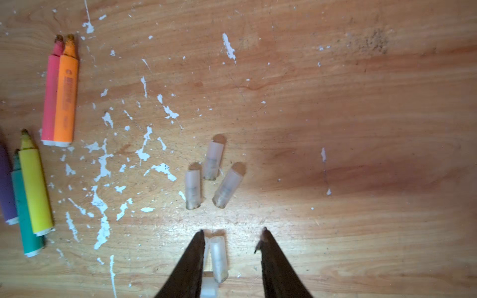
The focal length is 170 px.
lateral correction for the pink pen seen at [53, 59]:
left
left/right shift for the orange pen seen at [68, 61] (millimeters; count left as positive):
188
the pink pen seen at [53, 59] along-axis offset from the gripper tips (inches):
6.2
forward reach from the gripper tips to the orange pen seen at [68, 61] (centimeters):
15.4
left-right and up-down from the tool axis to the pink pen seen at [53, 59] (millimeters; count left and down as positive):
[207, -83]
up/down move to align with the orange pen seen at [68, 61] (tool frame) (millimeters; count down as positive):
-81
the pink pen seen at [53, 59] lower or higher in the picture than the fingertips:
higher
